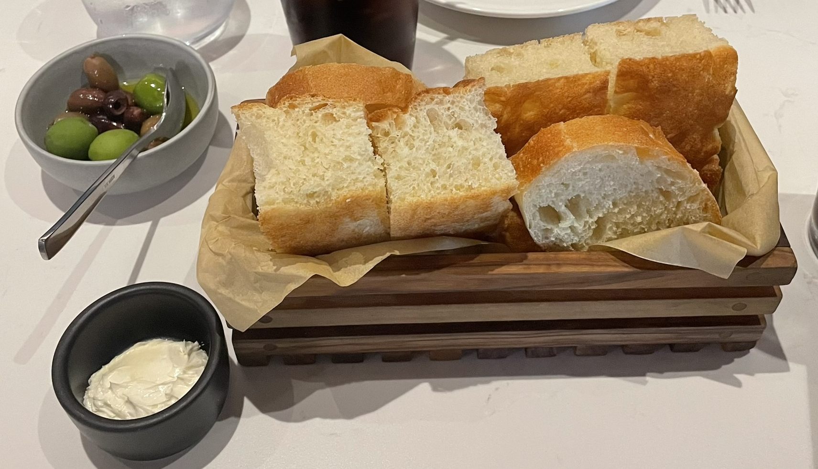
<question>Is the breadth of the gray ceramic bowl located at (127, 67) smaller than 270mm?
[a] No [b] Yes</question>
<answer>[b] Yes</answer>
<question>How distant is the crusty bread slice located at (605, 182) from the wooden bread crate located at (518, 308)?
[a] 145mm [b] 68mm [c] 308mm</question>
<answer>[b] 68mm</answer>
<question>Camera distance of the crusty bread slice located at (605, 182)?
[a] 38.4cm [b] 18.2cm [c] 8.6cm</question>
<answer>[a] 38.4cm</answer>
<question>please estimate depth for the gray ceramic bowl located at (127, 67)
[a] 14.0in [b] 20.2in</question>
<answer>[b] 20.2in</answer>
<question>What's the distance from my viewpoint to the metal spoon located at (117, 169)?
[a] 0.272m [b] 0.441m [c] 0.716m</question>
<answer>[b] 0.441m</answer>
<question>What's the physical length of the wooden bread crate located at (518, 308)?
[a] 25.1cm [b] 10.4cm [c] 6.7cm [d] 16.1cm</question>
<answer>[a] 25.1cm</answer>
